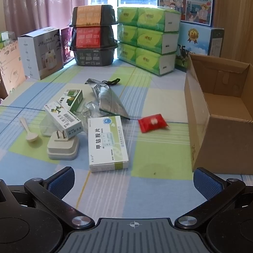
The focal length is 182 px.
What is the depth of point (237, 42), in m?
0.693
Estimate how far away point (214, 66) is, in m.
0.506
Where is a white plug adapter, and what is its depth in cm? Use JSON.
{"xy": [63, 145], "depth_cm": 34.2}
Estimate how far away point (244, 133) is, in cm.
25.2
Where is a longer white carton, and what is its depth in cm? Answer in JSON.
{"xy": [63, 116], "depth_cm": 36.9}
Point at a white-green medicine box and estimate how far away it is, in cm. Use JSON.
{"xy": [108, 142], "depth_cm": 34.7}
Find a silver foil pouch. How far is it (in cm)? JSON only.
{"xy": [108, 100], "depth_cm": 43.6}
